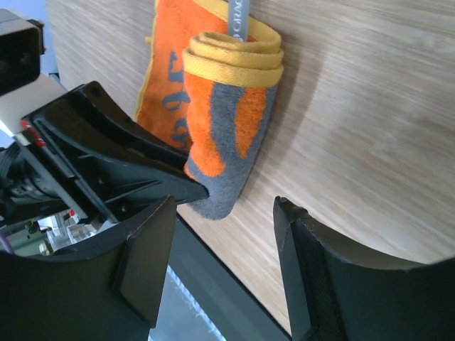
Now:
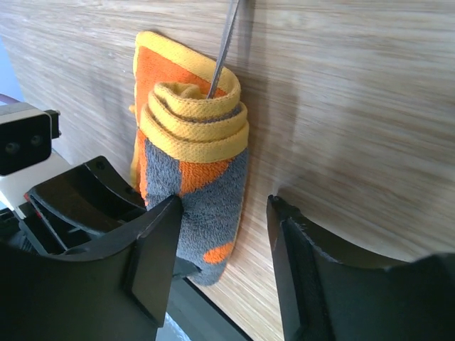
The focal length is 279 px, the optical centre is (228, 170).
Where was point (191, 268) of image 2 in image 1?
moved
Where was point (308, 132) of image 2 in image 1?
[406, 146]
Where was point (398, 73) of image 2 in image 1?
out of view
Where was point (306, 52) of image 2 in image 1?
[431, 74]
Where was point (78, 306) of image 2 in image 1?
on the gripper
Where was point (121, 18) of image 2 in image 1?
out of view
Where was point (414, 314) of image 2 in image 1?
on the gripper
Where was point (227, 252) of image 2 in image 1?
moved
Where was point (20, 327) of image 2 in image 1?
on the gripper
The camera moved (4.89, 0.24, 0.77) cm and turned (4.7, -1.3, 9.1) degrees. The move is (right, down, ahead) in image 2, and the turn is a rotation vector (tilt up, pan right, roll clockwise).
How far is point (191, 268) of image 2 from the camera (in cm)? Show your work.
Match in image 1: it moved, so can't triangulate
Depth ~ 17.7 cm
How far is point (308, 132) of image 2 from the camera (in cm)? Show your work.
Match in image 1: (406, 146)
Lens distortion: small
Without the rotation = (406, 146) rotated by (-4.7, 1.3, -9.1) degrees = (409, 140)
Disparity in x = 409 - 308 = 101 px
Pixels from centre = 409 - 228 = 181 px
Depth = (focal length * move right - pixels from centre * move ahead) / disparity = (279 * 4.89 - 181 * 0.77) / 101 = (1364.31 - 139.37) / 101 = 1224.94 / 101 = 12.1 cm
